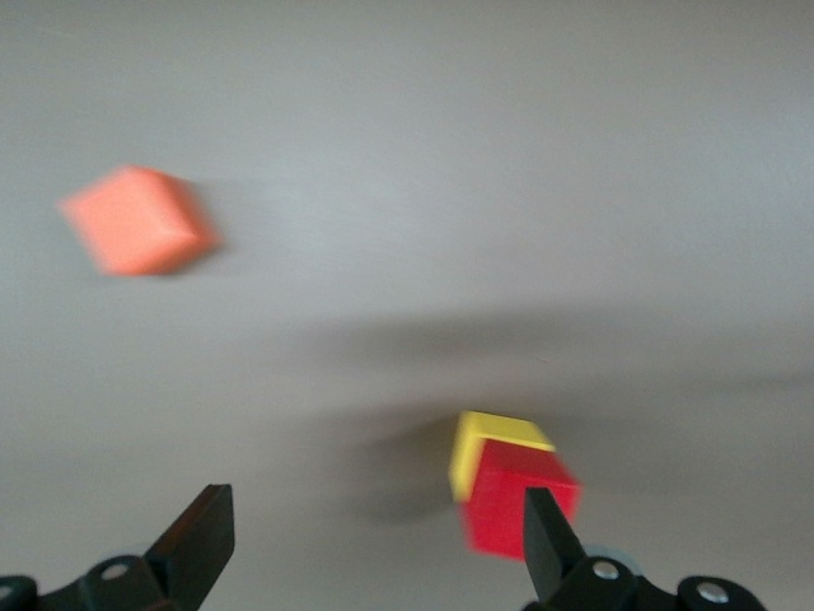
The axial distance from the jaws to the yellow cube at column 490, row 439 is 156 millimetres.
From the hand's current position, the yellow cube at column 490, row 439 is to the right.
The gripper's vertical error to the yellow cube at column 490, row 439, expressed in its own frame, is 36 millimetres down.
